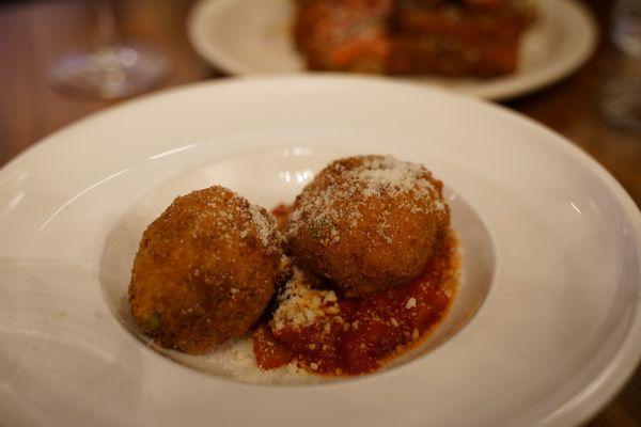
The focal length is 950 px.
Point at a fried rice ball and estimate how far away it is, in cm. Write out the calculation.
Location: (204, 271)
Endpoints: (155, 339), (251, 205)
Size in pixels = √((251 - 155)² + (339 - 205)²) = 165 px
Real size ≈ 6.2 cm
Depth = focal length · real size / size in pixels = 950 · 6.2 / 165 = 35.7 cm
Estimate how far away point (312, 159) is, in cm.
45.4
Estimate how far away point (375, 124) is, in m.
0.462
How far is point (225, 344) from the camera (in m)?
0.370
